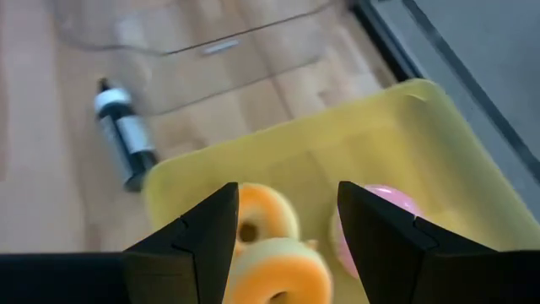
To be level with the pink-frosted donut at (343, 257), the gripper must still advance 9.2 cm.
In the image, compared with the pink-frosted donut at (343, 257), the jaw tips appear higher.
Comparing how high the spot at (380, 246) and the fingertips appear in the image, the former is lower.
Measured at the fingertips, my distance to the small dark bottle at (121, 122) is 19.4 cm.
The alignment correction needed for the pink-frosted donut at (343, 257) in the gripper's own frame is 5.3 cm to the right and 11.3 cm down.
